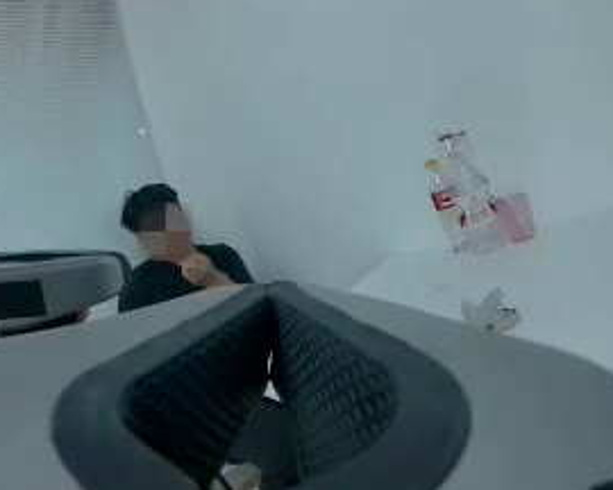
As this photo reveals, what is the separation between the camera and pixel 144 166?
1.350 m

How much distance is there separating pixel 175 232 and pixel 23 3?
124.4cm

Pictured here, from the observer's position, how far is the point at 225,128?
4.491ft

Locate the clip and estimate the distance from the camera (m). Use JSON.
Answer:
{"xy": [489, 311], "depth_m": 0.515}

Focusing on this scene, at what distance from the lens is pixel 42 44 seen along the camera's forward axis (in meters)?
1.031

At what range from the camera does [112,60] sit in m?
1.236

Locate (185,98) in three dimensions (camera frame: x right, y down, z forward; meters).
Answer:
(-0.581, -0.667, 1.454)

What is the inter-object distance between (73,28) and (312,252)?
1.430 metres

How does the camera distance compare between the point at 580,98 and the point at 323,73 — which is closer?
the point at 580,98

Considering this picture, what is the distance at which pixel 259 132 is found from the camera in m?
1.241

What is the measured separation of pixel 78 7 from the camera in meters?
1.110

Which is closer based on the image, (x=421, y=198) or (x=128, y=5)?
(x=421, y=198)

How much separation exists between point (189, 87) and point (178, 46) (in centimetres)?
23.5

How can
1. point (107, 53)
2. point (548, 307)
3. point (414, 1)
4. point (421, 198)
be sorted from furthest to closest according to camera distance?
1. point (107, 53)
2. point (421, 198)
3. point (414, 1)
4. point (548, 307)

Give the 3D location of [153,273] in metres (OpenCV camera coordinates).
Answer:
(-0.541, 0.123, 1.209)

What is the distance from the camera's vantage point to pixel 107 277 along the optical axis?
17.3 cm

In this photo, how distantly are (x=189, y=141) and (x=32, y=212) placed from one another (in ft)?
2.398

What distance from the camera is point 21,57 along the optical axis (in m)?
0.984
